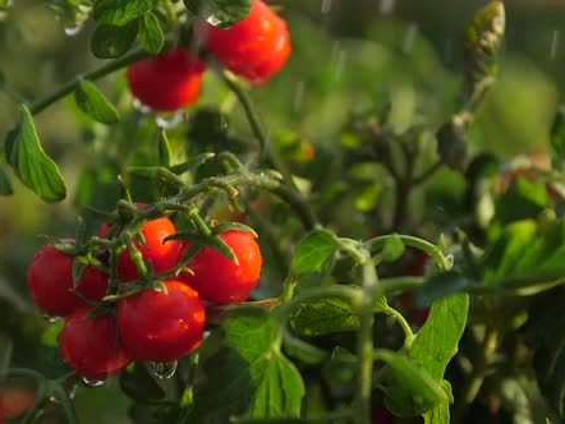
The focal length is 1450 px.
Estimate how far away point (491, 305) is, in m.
0.55
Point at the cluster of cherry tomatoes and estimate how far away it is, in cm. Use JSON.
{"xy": [147, 307], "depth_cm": 47.4}
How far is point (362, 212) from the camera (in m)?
0.66
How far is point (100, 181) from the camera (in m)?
0.63
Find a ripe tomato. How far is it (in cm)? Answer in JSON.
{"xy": [161, 323], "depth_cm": 47.1}
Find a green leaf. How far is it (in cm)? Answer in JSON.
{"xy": [432, 350], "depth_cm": 45.9}
